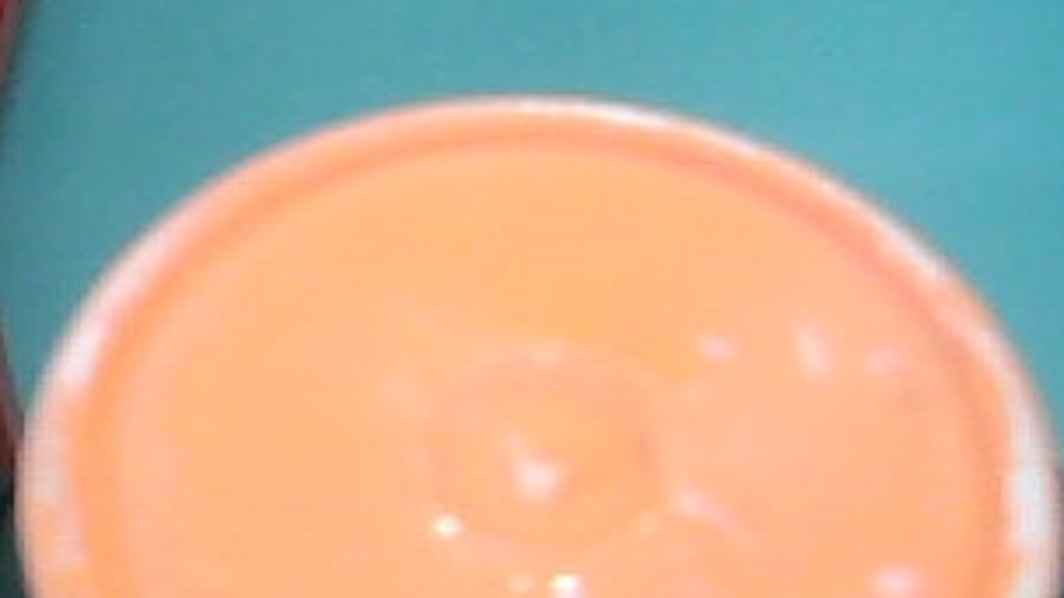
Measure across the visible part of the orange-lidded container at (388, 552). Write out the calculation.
Actual span ≈ 5.0 cm
Endpoints: (22, 552), (1062, 552)
Span in the image = 1062 − 22 = 1040 px
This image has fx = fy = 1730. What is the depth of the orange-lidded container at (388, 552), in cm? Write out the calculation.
Depth = focal length × actual span ÷ span in the image = 1730 × 5.0 ÷ 1040 = 8.3 cm
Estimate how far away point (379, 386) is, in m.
0.091
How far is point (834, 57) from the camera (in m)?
1.780
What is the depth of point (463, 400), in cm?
9.0
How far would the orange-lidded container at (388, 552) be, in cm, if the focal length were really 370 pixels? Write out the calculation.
Depth = focal length × actual span ÷ span in the image = 370 × 5.0 ÷ 1040 = 1.8 cm
